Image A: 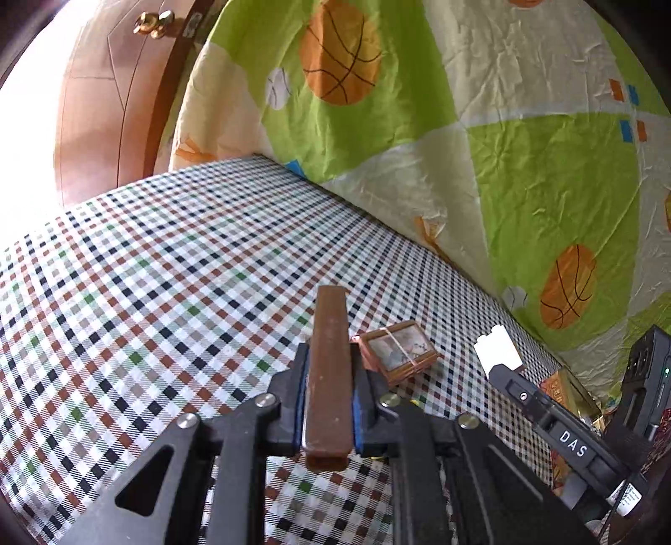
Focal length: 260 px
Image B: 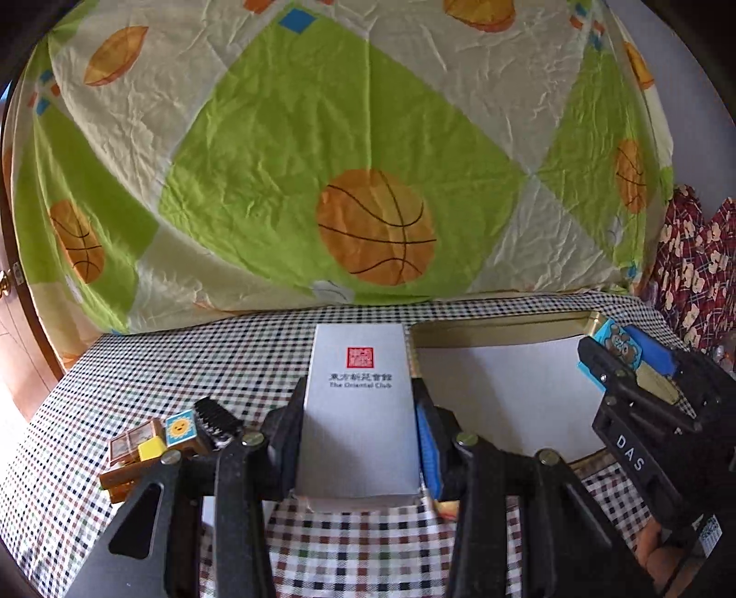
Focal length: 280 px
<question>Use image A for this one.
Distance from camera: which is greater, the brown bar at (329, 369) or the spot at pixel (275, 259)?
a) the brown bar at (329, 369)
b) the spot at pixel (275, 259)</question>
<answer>b) the spot at pixel (275, 259)</answer>
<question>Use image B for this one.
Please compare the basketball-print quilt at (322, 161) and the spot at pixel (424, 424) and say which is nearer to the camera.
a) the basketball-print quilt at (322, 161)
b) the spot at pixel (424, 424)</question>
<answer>b) the spot at pixel (424, 424)</answer>
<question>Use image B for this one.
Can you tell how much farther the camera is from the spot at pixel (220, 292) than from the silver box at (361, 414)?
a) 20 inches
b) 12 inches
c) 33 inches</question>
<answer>b) 12 inches</answer>
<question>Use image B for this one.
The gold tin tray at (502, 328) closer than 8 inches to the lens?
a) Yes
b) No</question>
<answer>b) No</answer>
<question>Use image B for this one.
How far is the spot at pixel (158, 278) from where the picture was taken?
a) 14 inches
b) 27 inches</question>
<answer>a) 14 inches</answer>
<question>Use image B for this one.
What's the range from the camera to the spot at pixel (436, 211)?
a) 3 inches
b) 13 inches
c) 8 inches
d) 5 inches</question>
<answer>b) 13 inches</answer>
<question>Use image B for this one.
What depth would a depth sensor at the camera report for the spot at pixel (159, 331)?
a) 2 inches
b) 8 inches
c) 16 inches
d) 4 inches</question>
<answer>c) 16 inches</answer>
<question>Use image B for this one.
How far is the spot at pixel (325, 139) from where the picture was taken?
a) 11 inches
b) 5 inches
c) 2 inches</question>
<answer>a) 11 inches</answer>
